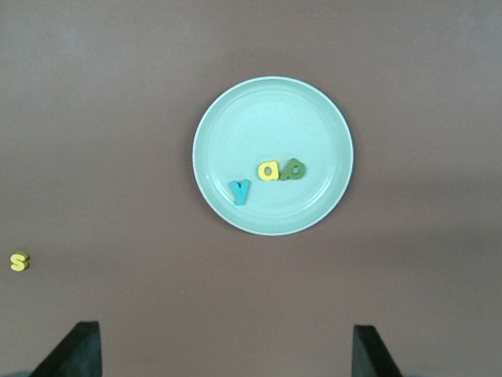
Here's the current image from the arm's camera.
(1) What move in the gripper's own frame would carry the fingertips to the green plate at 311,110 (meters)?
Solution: right: 0.080 m, up: 0.100 m, forward: 0.383 m
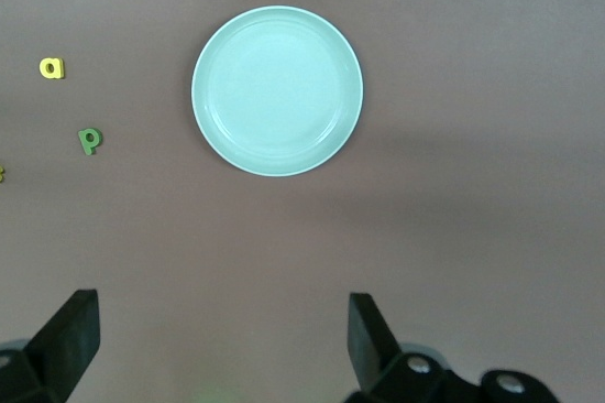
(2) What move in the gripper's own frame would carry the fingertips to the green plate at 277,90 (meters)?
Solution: right: 0.041 m, up: 0.086 m, forward: 0.362 m
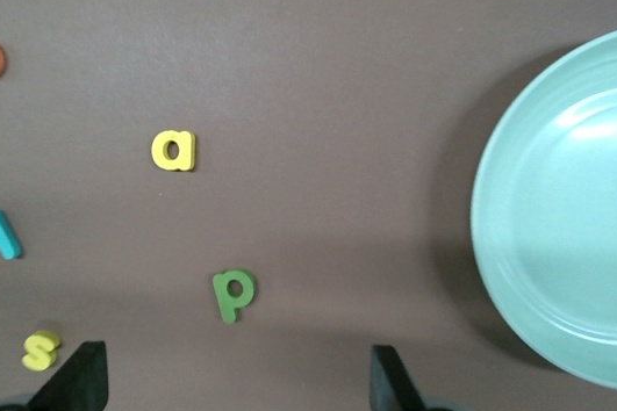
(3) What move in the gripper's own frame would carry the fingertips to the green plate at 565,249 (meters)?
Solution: right: 0.183 m, up: 0.015 m, forward: 0.097 m
